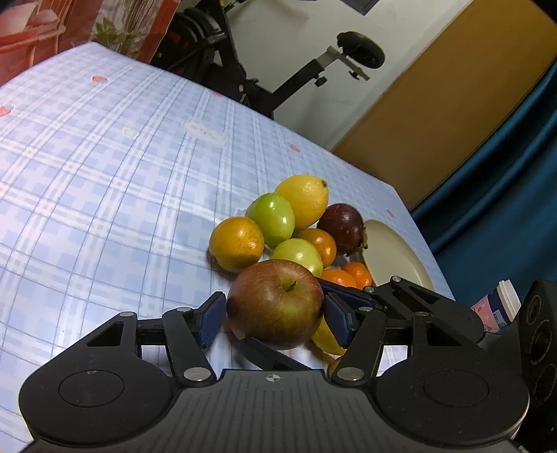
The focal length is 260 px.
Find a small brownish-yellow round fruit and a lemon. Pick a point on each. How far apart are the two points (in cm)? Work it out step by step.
Small brownish-yellow round fruit: at (236, 241), depth: about 18.1 cm
Lemon: at (306, 192), depth: about 25.0 cm
Gap in the image plane: about 7.3 cm
Depth gap = 25.0 - 18.1 = 6.9 cm
Total distance = sqrt(gap in the image plane^2 + depth gap^2) = sqrt(7.3^2 + 6.9^2) = 10.0 cm
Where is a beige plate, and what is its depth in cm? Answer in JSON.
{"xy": [387, 255], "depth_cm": 37.6}
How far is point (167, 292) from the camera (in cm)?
16.3
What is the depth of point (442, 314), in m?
0.141
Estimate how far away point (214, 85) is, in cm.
98.9
